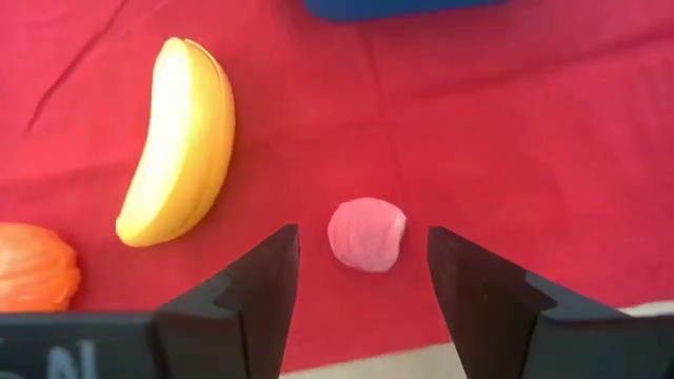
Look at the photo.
| the yellow banana near <181, 138> range from camera | 5.3 inches |
| length estimate for the yellow banana near <181, 138> | 3.3 inches |
| the red cloth near <548, 126> depth from viewpoint | 6.0 inches |
| estimated 3D distance, the red cloth near <548, 126> to the orange near <37, 267> | 8.9 inches |
